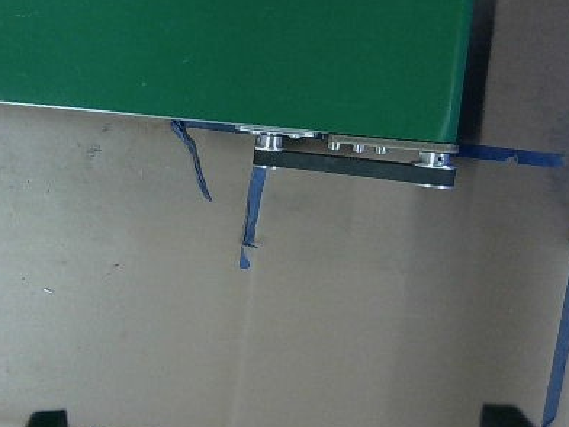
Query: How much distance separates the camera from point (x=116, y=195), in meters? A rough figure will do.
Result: 0.47
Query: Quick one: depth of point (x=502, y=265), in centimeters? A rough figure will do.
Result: 51
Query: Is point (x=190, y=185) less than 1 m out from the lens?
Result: yes
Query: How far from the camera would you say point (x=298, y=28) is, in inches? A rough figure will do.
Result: 16
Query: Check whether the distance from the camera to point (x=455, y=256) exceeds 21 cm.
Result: yes
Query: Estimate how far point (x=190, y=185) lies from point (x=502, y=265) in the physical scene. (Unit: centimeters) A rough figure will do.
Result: 23
